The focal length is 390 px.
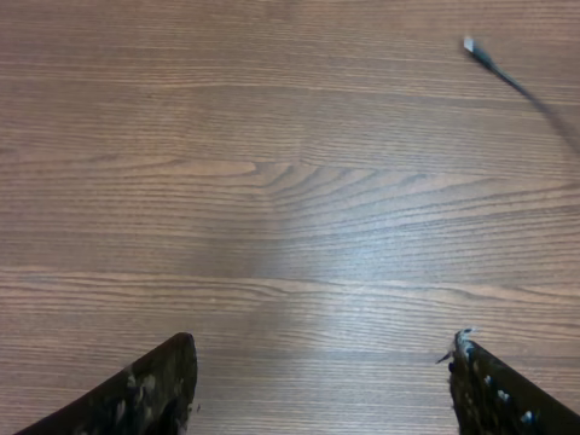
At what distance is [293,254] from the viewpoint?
1.356ft

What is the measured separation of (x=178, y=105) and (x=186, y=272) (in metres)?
0.181

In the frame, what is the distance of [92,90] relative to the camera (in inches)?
17.59

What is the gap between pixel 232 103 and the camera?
441 mm

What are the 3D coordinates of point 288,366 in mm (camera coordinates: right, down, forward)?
(-1, 150, 396)

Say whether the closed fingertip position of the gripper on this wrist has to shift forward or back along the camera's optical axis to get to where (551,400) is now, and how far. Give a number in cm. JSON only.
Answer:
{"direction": "back", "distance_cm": 3.5}

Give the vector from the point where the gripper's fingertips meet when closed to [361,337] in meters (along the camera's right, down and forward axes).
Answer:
(0.066, 0.090, 0.304)

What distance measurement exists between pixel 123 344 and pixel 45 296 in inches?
3.62

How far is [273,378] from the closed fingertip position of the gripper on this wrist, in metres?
0.327

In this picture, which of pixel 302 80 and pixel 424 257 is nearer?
pixel 424 257

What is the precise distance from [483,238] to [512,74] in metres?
0.203

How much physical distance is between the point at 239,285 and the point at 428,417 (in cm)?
23.5

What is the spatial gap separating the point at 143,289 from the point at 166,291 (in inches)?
0.90

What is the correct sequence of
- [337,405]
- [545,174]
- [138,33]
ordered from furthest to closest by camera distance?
[138,33]
[545,174]
[337,405]

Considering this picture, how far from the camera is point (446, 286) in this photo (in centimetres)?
40.4

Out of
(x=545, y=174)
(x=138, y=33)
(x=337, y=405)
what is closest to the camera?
(x=337, y=405)

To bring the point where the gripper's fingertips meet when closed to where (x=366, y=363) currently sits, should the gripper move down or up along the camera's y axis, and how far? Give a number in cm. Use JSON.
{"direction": "down", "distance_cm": 11.5}

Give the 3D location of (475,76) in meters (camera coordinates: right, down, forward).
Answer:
(0.219, -0.166, 0.441)

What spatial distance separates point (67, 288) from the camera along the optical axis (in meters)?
0.414

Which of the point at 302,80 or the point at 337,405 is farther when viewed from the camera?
the point at 302,80

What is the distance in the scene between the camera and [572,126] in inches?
16.87

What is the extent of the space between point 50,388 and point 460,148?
49.0 centimetres

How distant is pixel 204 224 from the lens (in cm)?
42.0

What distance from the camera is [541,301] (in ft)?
1.307

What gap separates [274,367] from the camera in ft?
1.301

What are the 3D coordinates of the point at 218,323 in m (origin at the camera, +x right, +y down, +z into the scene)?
(-0.071, 0.107, 0.404)
